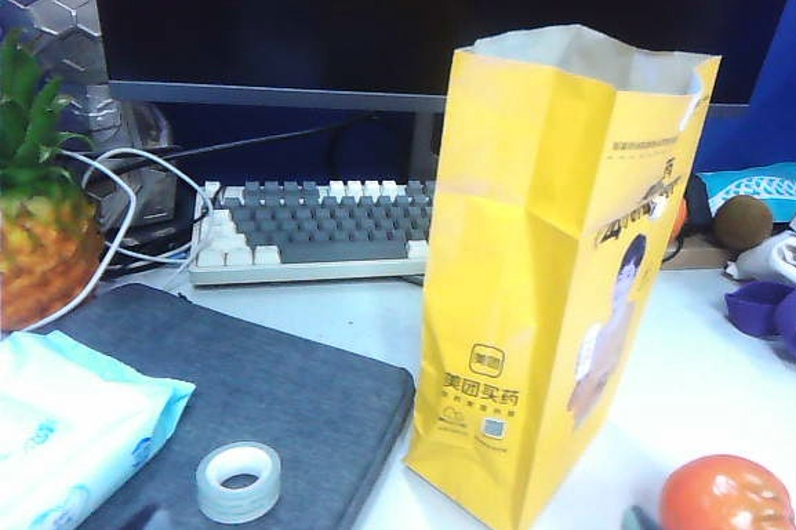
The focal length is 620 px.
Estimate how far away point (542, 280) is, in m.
0.315
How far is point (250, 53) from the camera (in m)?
0.510
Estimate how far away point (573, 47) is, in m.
0.390
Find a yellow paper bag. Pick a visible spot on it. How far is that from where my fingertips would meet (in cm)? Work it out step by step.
Where the fingertips would meet: at (392, 515), depth ~ 9.5 cm
Yellow paper bag: at (574, 124), depth ~ 28.1 cm
Ahead = object depth - fingertip depth = 28.1 - 9.5 = 18.6 cm
Right of the fingertips ~ 6.4 cm
Down from the fingertips ~ -10.0 cm
Total distance = sqrt(ahead**2 + right**2 + down**2) = sqrt(18.6**2 + 6.4**2 + (-10.0)**2) = 22.1 cm
